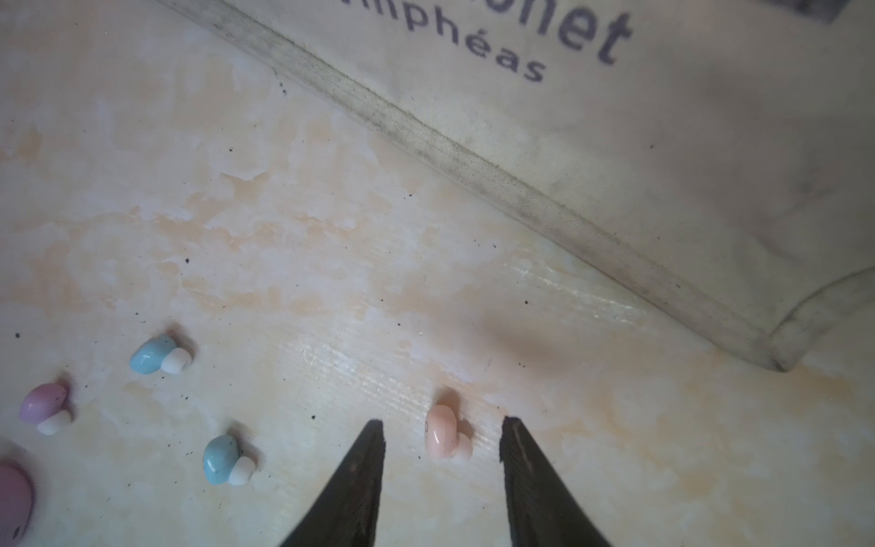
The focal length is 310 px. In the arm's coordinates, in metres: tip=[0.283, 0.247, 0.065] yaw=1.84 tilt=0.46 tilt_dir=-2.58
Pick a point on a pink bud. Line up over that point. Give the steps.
Pink bud: at (443, 433)
Spot straight below the gripper: (457, 372)
Gap right in the picture ≈ -0.006 m
Gap up in the picture ≈ -0.024 m
Picture right, in the arm's axes = (cos(yaw), sin(yaw)) = (cos(1.84), sin(1.84)) = (-0.266, 0.964)
Picture up, in the arm's axes = (-sin(yaw), cos(yaw)) = (-0.964, -0.266)
Move = gap right × picture right + gap up × picture up = -0.006 × (-0.266, 0.964) + (-0.024) × (-0.964, -0.266) = (0.025, 0.001) m
Goal = tip + move = (0.283, 0.247) + (0.025, 0.001) = (0.308, 0.248) m
Distance to move = √(0.025² + 0.001²) = 0.025 m
Already lined up (within 0.02 m)? 0.025 ≥ 0.02, so no
